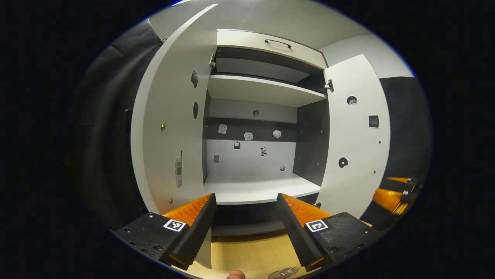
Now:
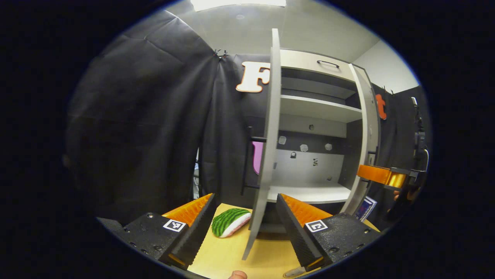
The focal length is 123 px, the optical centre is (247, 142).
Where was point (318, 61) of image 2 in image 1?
[266, 40]
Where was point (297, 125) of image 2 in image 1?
[239, 111]
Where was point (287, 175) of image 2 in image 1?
[233, 169]
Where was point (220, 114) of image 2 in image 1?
hidden
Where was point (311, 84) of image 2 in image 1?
[255, 65]
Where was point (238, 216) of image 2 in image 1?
hidden
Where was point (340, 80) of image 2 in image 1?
[291, 59]
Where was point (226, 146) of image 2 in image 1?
hidden
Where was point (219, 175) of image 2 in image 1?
hidden
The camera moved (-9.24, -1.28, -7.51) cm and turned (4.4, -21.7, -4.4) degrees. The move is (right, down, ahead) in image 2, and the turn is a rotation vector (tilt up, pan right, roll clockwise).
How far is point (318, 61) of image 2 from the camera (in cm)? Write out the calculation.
Match in image 1: (266, 40)
Lens distortion: too large to triangulate
Estimated depth ≈ 37.8 cm
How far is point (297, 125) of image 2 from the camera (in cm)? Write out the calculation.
Match in image 1: (239, 111)
Lens distortion: small
With the camera's turn undone = (239, 111) rotated by (-4.4, 21.7, 4.4) degrees = (289, 121)
Disparity in x = 289 - 297 = -8 px, too small to triangulate
Estimated depth ≈ 68.2 cm
